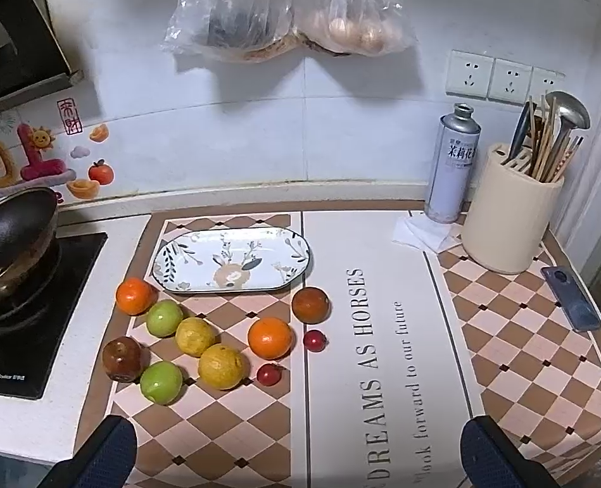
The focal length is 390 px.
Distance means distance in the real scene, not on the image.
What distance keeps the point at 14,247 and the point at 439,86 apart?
0.93 metres

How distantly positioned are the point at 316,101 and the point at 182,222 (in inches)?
14.62

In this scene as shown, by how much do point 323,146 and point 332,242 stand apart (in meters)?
0.20

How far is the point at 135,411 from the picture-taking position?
48.5 centimetres

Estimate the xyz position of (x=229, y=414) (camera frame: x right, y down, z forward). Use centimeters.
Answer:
(-9.6, 22.7, 48.2)

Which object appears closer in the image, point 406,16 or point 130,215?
point 406,16

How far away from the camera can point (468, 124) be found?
2.156ft

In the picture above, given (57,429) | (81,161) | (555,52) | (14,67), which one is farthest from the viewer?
(81,161)

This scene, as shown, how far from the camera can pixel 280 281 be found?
657 mm

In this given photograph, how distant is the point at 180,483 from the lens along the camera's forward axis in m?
0.43

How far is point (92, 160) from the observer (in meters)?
0.76

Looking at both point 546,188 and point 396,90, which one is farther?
point 396,90

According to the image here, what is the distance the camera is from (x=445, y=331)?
576mm

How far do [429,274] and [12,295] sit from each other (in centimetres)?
75.1

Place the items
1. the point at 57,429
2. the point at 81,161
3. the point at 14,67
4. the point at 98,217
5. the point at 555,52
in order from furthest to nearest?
1. the point at 98,217
2. the point at 81,161
3. the point at 555,52
4. the point at 14,67
5. the point at 57,429

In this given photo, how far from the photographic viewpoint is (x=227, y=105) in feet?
2.32

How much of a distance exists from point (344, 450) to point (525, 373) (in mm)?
309

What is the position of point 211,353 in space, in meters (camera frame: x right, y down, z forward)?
(-0.118, 0.143, 0.495)

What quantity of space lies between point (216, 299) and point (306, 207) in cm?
29.6

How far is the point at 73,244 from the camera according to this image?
78.1 cm

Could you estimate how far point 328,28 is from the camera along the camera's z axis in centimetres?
52.3

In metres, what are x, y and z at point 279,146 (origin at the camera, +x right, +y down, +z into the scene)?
(-0.041, -0.197, 0.772)
